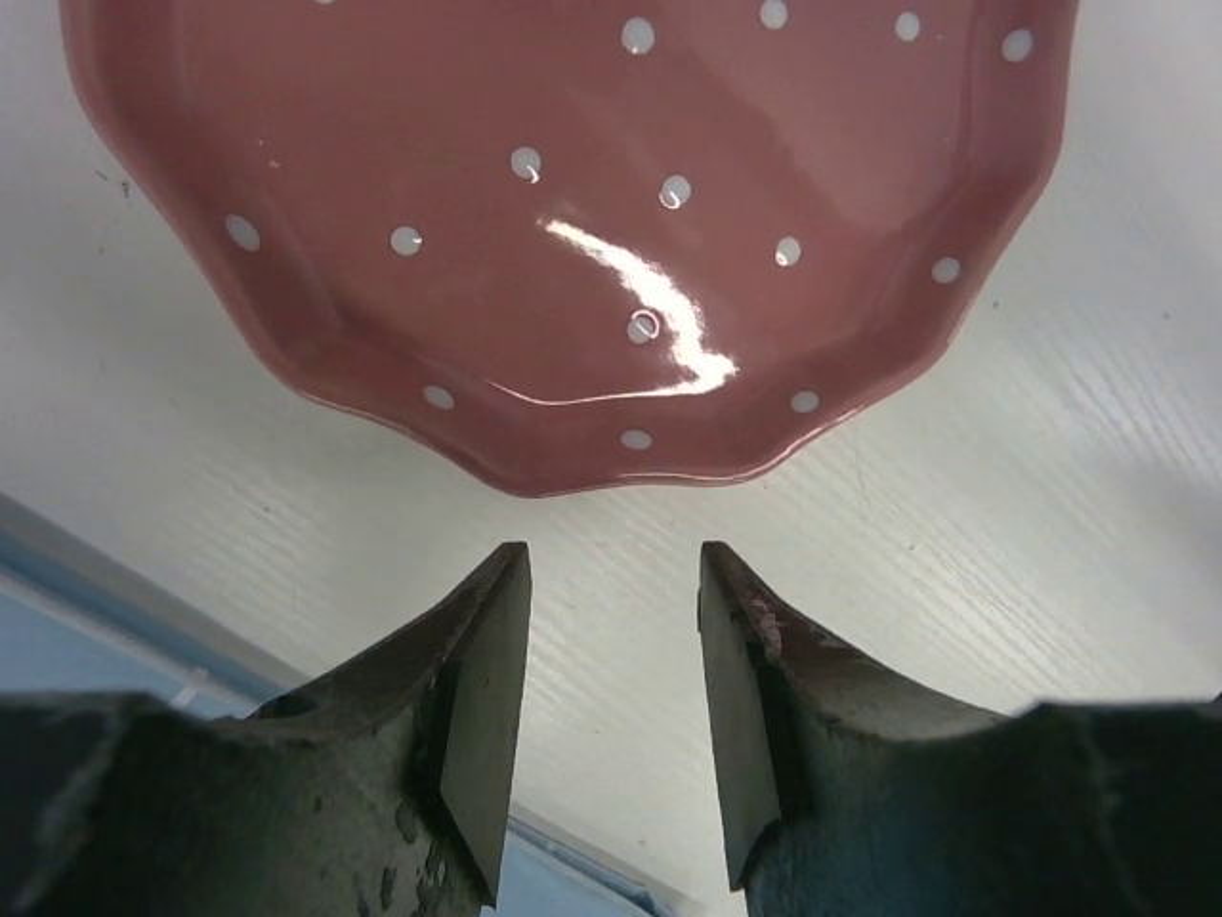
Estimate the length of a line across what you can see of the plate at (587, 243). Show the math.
Real size ≈ 17.7 cm
Edge pixels: (189, 248), (1001, 248)
Size in the image = 1001 - 189 = 812 px
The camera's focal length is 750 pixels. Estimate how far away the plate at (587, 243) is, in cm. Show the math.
Depth = focal length * real size / size in the image = 750 * 17.7 / 812 = 16.3 cm
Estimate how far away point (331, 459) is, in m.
0.16
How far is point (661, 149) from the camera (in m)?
0.16
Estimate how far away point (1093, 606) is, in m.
0.24
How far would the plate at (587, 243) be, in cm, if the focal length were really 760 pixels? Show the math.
Depth = focal length * real size / size in the image = 760 * 17.7 / 812 = 16.6 cm
